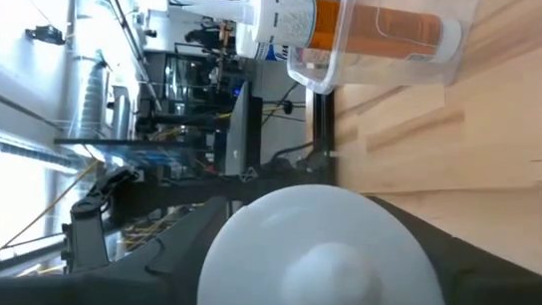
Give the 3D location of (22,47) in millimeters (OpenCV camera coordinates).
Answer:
(-2778, -1175, 3536)

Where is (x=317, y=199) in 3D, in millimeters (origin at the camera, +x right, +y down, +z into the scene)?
(11, 11, 78)

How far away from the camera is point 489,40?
0.999 feet

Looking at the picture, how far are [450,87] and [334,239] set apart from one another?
0.342 meters

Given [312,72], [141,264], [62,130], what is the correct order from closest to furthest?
[141,264] < [312,72] < [62,130]

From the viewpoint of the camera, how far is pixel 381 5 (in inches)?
12.32

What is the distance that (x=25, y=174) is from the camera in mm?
3494

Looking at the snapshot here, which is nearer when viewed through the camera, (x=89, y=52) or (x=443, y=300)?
(x=443, y=300)

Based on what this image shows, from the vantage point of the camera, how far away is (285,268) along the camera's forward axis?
67mm

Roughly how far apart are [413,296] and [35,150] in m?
4.389

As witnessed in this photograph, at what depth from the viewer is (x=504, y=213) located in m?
0.278

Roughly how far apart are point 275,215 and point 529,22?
0.312m

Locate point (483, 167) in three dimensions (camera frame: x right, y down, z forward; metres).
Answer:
(0.198, 0.014, 0.302)

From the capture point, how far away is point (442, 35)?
35.0 centimetres

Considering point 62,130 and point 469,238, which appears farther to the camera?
point 62,130

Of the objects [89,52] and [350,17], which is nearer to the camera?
[350,17]

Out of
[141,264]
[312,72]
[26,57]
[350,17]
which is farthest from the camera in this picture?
[26,57]

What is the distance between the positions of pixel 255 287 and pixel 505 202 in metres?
0.295

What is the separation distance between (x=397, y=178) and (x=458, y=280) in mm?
393

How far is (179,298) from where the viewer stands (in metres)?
0.062

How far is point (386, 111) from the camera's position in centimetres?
46.4

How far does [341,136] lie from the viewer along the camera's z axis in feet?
1.971

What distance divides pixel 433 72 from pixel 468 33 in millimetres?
54
